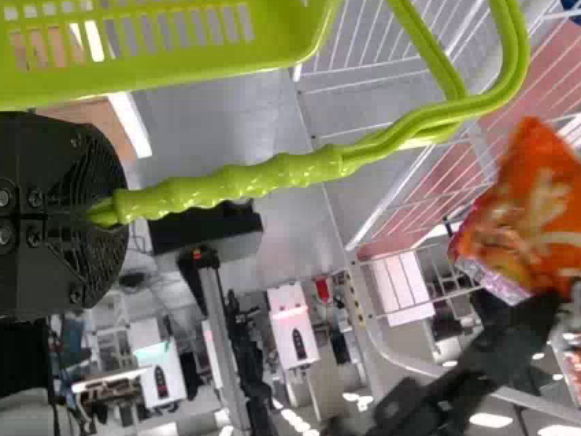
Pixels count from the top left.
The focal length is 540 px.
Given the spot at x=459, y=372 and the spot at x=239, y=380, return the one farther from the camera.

The spot at x=239, y=380.

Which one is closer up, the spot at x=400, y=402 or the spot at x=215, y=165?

The spot at x=400, y=402.

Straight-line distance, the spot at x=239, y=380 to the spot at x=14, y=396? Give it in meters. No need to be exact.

1.4 m.

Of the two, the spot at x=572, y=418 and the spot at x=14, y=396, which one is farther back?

The spot at x=14, y=396.

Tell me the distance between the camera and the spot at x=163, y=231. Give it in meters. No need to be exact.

2.8 m.

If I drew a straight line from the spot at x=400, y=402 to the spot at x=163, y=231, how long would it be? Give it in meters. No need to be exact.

2.5 m.

